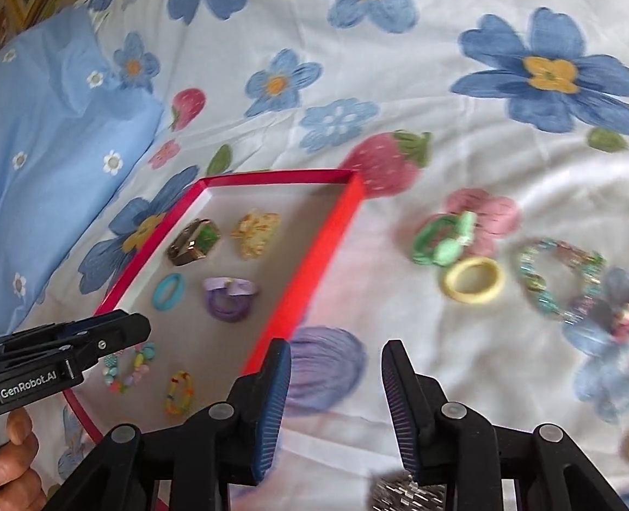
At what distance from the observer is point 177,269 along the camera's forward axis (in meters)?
0.322

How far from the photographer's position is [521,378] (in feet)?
0.493

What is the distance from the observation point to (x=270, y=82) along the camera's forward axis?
0.517 meters

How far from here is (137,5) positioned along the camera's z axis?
19.96 inches

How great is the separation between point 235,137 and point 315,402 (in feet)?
1.467

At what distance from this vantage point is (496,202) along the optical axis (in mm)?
238

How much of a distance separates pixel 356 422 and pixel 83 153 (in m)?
0.705

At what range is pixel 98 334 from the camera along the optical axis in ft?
0.522

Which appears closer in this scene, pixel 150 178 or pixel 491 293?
pixel 491 293

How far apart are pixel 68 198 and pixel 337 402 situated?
64.5cm

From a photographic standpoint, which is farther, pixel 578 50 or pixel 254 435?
pixel 578 50

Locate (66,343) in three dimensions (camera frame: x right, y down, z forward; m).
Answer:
(-0.133, 0.046, 0.138)

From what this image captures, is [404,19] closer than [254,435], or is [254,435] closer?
[254,435]

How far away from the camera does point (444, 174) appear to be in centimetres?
29.2

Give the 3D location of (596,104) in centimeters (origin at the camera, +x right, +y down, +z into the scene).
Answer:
(33.8, -18.8, 26.7)

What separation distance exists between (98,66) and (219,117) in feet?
1.523

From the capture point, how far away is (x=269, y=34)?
0.479 metres

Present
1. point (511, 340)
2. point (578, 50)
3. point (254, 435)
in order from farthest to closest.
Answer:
point (578, 50), point (511, 340), point (254, 435)

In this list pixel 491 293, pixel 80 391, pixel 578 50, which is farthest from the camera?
pixel 578 50

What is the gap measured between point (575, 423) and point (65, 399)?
473 mm

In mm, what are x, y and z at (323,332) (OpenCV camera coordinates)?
(6, 51, 217)

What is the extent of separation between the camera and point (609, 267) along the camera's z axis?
16.3cm

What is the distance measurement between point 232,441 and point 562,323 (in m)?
0.193
